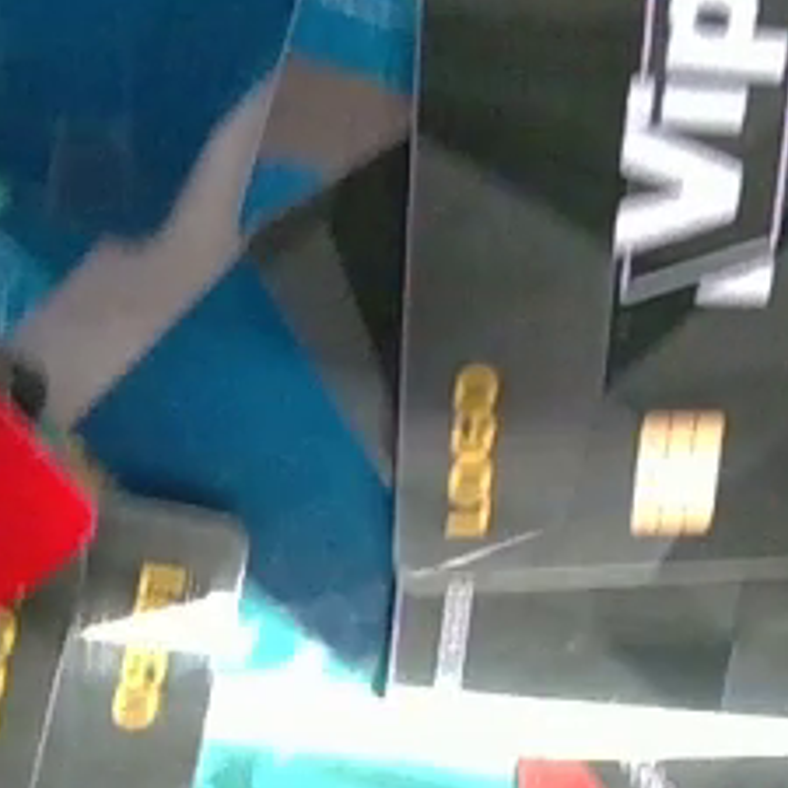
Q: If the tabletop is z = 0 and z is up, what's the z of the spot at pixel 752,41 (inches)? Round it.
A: It's 0 in up.
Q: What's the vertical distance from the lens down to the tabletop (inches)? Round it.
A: It's 5 in up.
